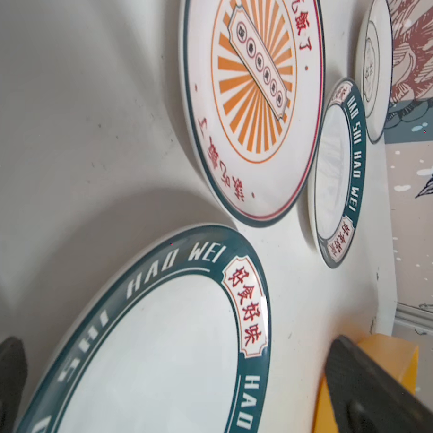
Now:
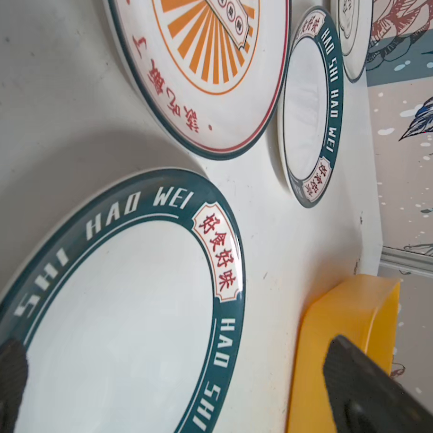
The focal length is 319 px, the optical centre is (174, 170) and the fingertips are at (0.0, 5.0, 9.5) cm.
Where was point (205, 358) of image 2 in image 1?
[228, 417]
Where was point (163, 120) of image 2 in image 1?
[220, 193]
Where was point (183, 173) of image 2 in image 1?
[218, 228]
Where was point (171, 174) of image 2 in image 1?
[208, 230]
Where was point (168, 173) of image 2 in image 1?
[205, 229]
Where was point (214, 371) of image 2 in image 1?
out of view
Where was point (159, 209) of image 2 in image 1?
[193, 264]
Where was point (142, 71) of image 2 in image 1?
[203, 147]
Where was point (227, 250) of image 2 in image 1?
[254, 304]
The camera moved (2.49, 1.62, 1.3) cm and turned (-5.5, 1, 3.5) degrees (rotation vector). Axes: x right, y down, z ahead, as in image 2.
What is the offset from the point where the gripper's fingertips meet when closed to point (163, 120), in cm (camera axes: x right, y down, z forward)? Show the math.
Same point in image 1: (220, 193)
Lens distortion: small
With the camera's turn undone = (220, 193) rotated by (5.5, -1, -3.5) degrees = (215, 160)
Shift in x = 215 - 163 = 52 px
Pixels from centre = 215 - 174 = 41 px
Depth = (focal length · move right - pixels from centre · move ahead) / shift = (319 · 2.49 - 41 · 1.3) / 52 = (794.31 - 53.3) / 52 = 741.01 / 52 = 14.3 cm
Right of the camera = (x - centre x) · depth / focal length = (163 - 174) · 14.3 / 319 = -0.5 cm
Down from the camera = (y - centre y) · depth / focal length = (120 - 170) · 14.3 / 319 = -2.2 cm
From the fingertips = (right, down, depth) - fingertips = (-0.5, -2.2, 14.3) - (0.0, 5.0, 9.5) = (-0.5, -7.2, 4.8) cm
Between the fingers? no
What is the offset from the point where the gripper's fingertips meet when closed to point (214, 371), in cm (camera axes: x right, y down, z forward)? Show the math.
Same point in image 1: out of view, so can't triangulate
Depth by eye ≈ 21.8 cm
Right of the camera ≈ 2.7 cm
Down from the camera ≈ 12.9 cm
From the fingertips = (right, down, depth) - fingertips = (2.7, 12.9, 21.8) - (0.0, 5.0, 9.5) = (2.7, 7.9, 12.3) cm
Between the fingers? no
